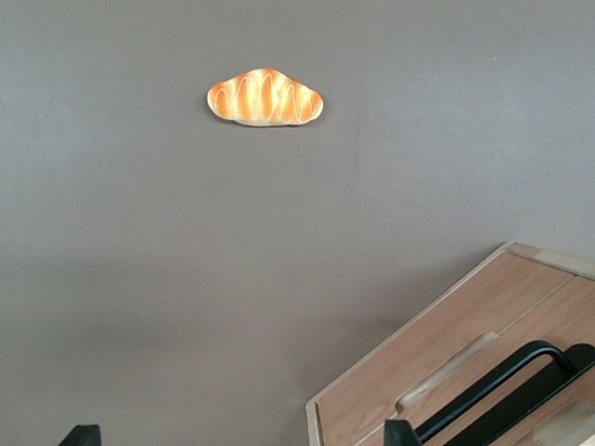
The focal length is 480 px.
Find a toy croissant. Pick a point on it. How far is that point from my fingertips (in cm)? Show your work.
Where the fingertips would meet: pixel (240, 407), depth ≈ 16.3 cm
Toy croissant: pixel (265, 98), depth ≈ 54.9 cm
Forward = object depth - fingertip depth = 54.9 - 16.3 = 38.6 cm
Right of the fingertips ≈ 0.0 cm
Down from the fingertips ≈ -23.0 cm
Distance = √(forward² + right² + down²) = √(38.6² + 0.0² + (-23.0)²) = 44.9 cm
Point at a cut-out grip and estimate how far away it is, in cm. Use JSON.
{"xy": [444, 373], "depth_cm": 46.9}
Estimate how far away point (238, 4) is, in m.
0.563
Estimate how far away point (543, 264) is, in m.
0.501
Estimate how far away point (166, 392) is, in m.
0.635
